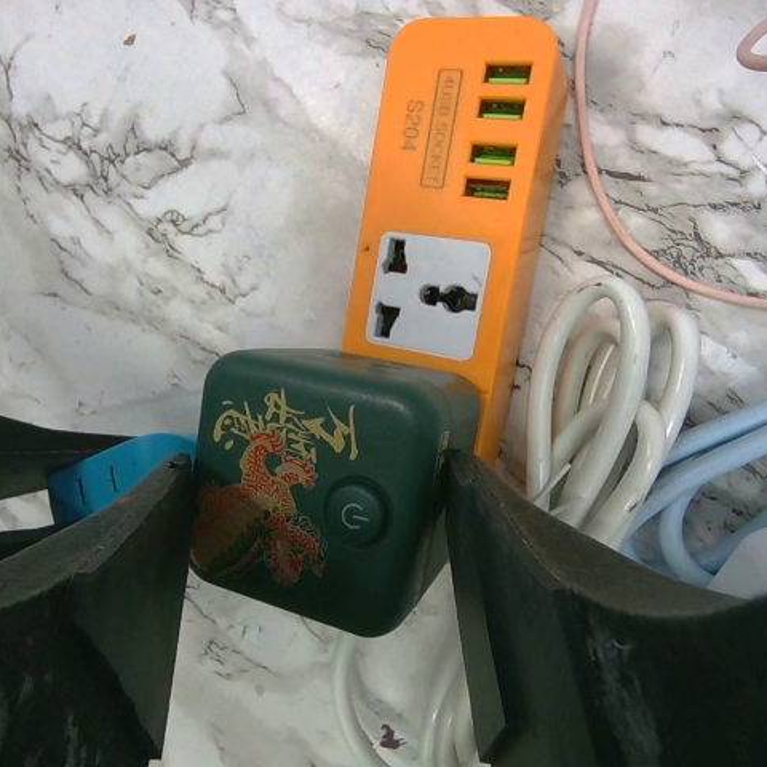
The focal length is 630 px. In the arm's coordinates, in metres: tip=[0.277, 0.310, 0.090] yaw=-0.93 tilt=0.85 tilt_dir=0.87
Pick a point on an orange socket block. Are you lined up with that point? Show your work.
Orange socket block: pixel (476, 87)
Spot straight below the gripper: (335, 470)
Error right in the picture ≈ 0.031 m
Error up in the picture ≈ 0.102 m
Picture right, in the arm's axes = (cos(yaw), sin(yaw)) = (cos(-0.93), sin(-0.93)) = (0.598, -0.802)
Picture up, in the arm's axes = (-sin(yaw), cos(yaw)) = (0.802, 0.598)
Move = error right × picture right + error up × picture up = 0.031 × (0.598, -0.802) + 0.102 × (0.802, 0.598) = (0.100, 0.036) m
New position = tip + move = (0.277, 0.310) + (0.100, 0.036) = (0.377, 0.346) m
Distance to move = √(0.100² + 0.036²) = 0.106 m
Lined up (within 0.02 m)? 0.106 ≥ 0.02, so no
